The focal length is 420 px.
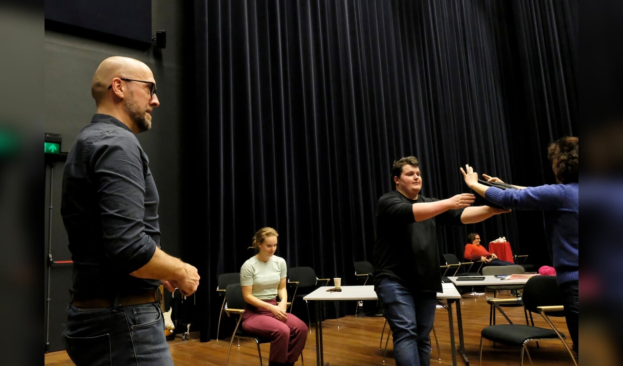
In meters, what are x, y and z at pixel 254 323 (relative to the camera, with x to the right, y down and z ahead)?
(-0.45, 1.09, 3.25)

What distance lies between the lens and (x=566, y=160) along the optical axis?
194 cm

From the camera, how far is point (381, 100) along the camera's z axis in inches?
317

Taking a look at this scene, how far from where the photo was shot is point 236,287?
383 cm

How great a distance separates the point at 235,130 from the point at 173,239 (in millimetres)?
1736

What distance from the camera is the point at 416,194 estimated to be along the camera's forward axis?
2.70 metres

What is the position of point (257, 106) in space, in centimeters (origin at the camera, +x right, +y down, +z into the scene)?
(-79, -113, 618)

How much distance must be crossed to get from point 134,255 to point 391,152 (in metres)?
7.39

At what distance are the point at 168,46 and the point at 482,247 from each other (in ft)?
21.9

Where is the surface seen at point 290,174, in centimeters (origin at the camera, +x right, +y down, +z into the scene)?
(-32, -13, 647)

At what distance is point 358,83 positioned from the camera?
25.0 feet

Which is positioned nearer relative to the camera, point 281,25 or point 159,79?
point 159,79

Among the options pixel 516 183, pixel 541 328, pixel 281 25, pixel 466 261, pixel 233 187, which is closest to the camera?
pixel 541 328

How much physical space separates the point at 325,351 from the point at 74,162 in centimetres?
373

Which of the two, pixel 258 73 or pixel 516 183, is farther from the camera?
pixel 516 183

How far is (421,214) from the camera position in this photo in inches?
89.1

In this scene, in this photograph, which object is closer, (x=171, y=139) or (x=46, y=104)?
(x=46, y=104)

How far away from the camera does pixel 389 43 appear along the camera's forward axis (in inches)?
340

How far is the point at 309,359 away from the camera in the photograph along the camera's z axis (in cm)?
404

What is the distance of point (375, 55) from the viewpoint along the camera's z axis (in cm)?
820

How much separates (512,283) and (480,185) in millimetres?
1916

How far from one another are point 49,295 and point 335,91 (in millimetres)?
5119

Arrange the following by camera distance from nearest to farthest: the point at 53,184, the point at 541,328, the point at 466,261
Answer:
the point at 541,328 → the point at 53,184 → the point at 466,261
